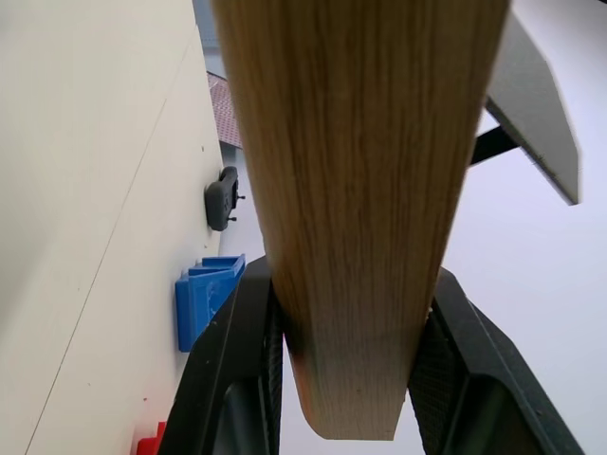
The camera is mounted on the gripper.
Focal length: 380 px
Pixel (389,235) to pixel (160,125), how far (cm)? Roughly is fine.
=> 41 centimeters.
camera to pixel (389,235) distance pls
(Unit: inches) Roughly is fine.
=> 2 inches.
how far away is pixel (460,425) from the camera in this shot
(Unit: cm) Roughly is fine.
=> 6 centimeters.
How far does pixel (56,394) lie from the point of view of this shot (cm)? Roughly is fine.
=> 21 centimeters.
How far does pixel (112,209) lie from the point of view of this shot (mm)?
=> 294 millimeters.
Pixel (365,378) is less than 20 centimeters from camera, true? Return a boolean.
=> True
